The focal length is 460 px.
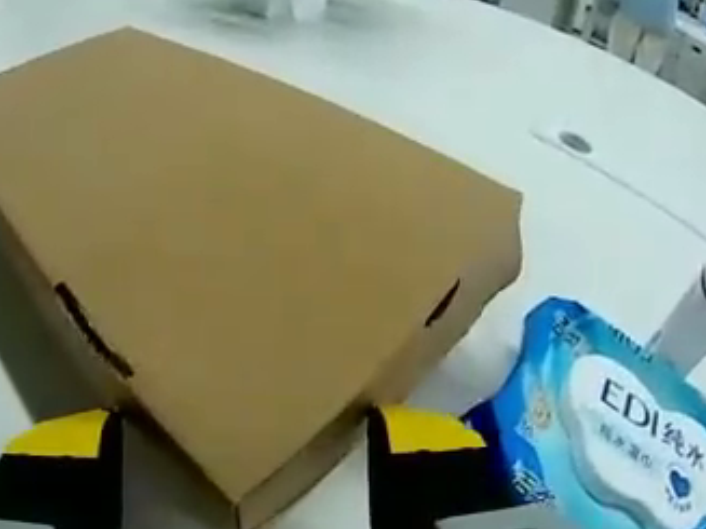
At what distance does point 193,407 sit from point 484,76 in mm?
542

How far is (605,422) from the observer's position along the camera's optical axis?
16.2 cm

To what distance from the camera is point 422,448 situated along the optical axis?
9.6 centimetres

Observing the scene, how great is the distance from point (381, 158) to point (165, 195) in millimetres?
80

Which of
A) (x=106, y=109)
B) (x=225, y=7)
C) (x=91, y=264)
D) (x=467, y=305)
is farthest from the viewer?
(x=225, y=7)

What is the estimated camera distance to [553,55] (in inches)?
26.24

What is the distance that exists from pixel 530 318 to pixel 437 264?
0.101 meters

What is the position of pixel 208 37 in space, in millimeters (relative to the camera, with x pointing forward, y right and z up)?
(521, -179, 297)

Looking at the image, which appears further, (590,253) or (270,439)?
(590,253)

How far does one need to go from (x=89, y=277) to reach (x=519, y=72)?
603mm

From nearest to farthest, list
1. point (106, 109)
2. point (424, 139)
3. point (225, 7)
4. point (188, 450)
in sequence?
point (188, 450), point (106, 109), point (424, 139), point (225, 7)

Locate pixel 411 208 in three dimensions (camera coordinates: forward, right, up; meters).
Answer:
(0.150, 0.020, 0.018)

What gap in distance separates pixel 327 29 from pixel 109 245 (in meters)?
0.569

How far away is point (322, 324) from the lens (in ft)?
0.374

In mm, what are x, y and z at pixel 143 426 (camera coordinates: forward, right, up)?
(101, -50, -42)

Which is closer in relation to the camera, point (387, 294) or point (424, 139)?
point (387, 294)

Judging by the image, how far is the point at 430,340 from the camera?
5.22 inches

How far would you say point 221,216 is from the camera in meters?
0.134

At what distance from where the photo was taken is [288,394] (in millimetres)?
100

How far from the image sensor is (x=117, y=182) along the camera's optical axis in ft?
0.453

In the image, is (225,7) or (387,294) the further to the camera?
(225,7)

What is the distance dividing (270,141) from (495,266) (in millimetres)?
95

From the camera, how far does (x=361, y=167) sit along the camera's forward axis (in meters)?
0.162
